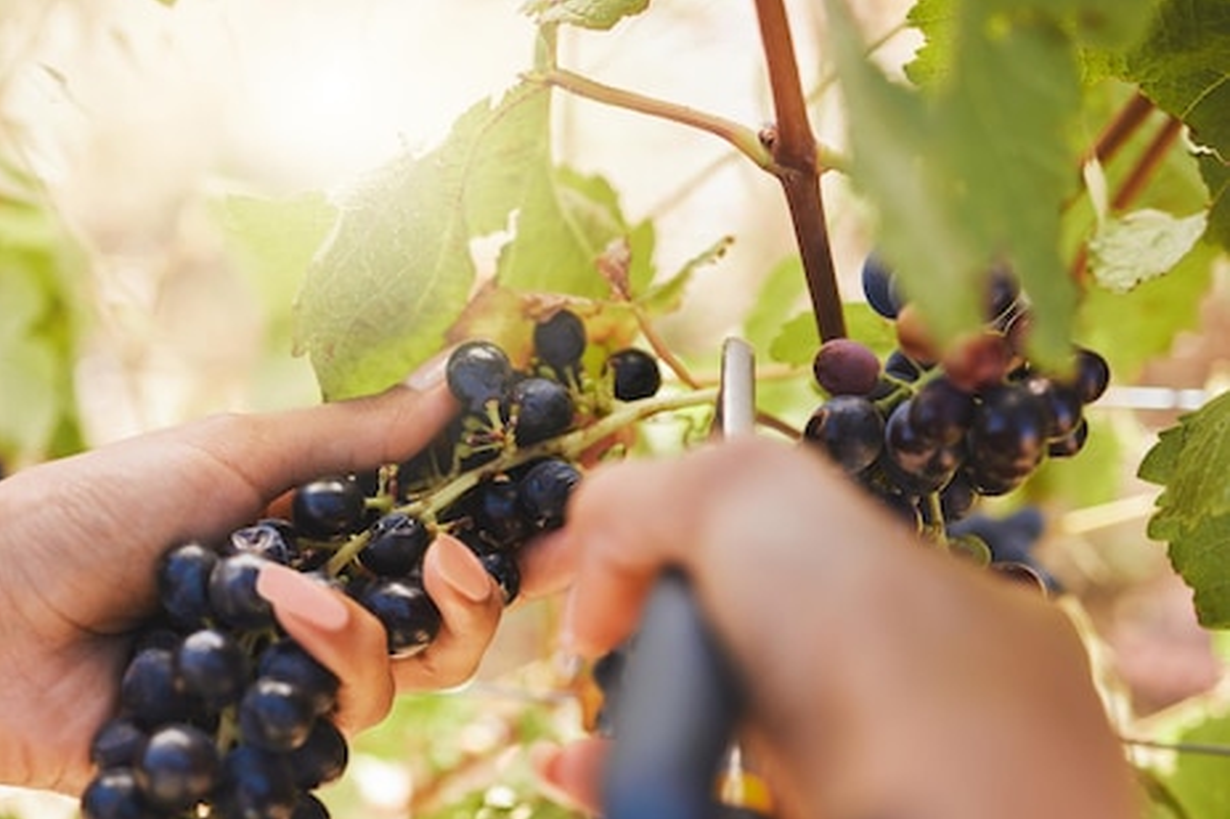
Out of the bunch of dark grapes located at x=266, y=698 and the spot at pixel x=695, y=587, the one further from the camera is the bunch of dark grapes located at x=266, y=698.
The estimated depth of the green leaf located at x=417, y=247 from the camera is 17.8 inches.
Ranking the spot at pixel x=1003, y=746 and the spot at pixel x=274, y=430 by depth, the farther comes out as the spot at pixel x=274, y=430.
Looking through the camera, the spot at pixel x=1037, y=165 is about 12.4 inches away.
